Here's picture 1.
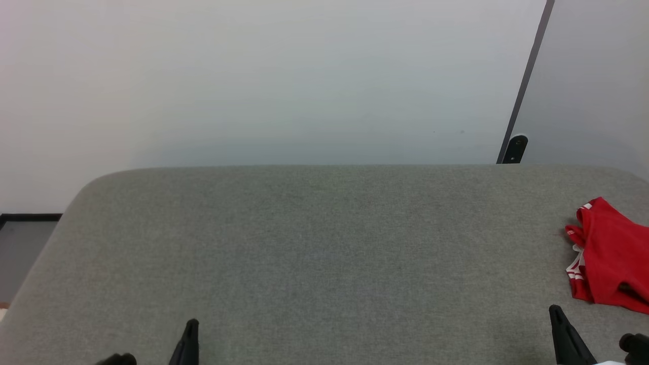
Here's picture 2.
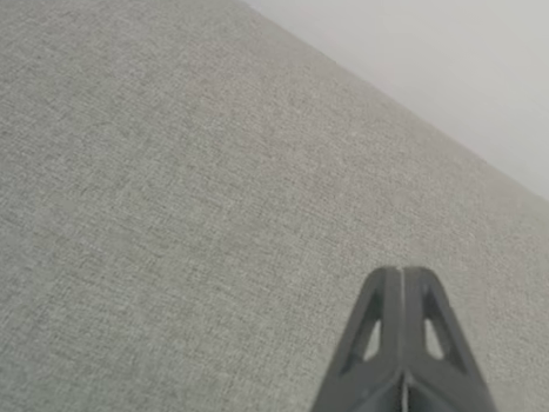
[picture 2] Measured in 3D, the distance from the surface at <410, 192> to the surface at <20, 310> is 22.2 centimeters.
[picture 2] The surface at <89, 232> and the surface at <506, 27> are 54.8 centimeters apart.
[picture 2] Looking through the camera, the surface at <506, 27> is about 61.7 centimeters away.
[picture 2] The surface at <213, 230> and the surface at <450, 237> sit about 14.9 centimeters from each other.
